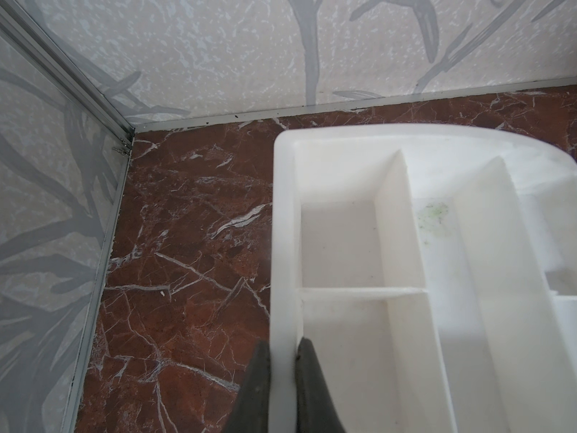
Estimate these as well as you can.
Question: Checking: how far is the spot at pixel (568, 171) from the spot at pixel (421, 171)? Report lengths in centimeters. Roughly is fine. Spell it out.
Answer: eight centimetres

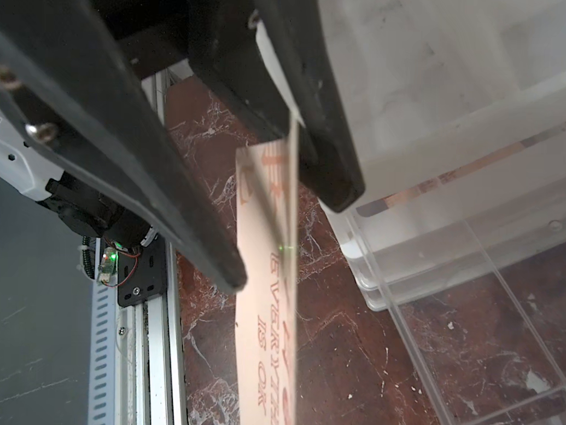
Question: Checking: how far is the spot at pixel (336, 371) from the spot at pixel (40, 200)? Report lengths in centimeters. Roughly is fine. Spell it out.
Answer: thirty-four centimetres

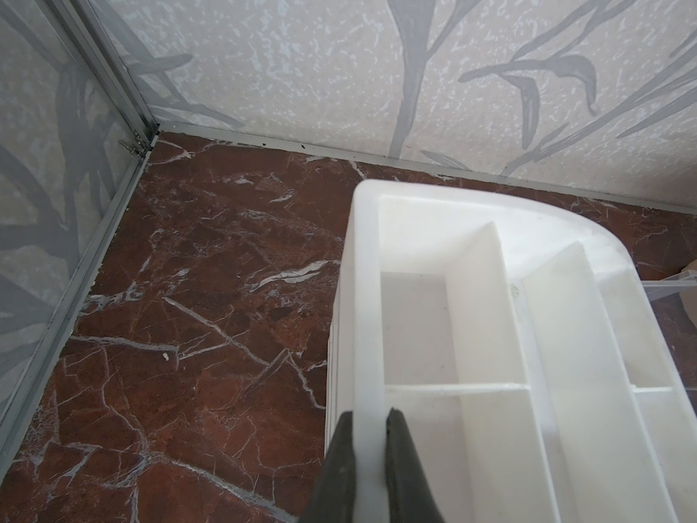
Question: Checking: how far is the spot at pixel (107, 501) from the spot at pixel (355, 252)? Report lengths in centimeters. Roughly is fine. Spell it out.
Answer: thirty-four centimetres

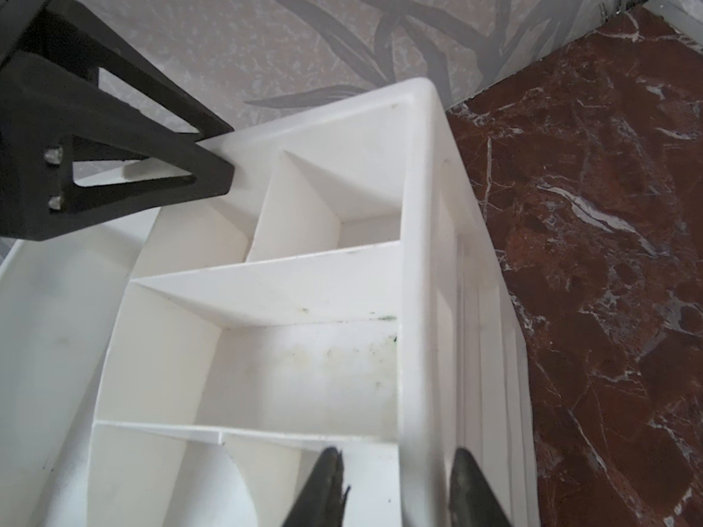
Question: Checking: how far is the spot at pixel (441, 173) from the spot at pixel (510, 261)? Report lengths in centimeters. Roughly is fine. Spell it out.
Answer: twenty-seven centimetres

